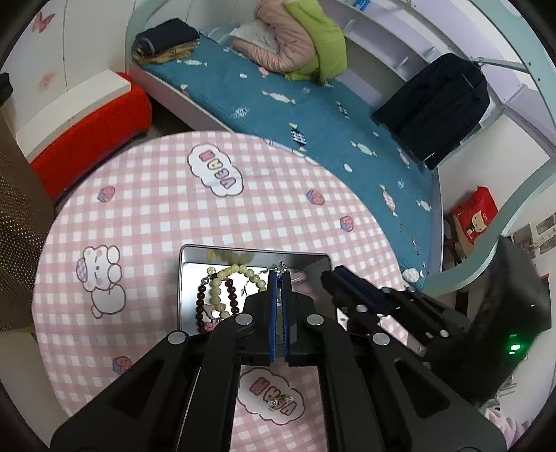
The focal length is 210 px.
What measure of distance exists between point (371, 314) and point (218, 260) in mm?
150

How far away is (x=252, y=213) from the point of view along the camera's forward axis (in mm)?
276

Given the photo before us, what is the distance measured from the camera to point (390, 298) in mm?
144

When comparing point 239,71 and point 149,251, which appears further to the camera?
point 239,71

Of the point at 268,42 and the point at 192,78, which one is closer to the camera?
the point at 192,78

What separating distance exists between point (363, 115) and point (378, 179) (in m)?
0.586

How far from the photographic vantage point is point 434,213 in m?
1.018

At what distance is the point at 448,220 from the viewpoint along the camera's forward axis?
1439mm

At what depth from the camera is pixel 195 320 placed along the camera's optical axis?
0.636 feet

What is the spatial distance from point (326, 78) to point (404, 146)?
0.742 m

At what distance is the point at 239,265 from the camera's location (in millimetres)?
232

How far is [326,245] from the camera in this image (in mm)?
301

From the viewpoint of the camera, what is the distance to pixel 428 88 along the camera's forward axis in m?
0.862

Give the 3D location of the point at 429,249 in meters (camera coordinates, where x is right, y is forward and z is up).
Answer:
(0.767, 0.876, -0.133)

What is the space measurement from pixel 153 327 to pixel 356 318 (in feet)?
0.633

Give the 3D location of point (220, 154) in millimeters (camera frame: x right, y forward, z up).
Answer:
(-84, 293, 100)
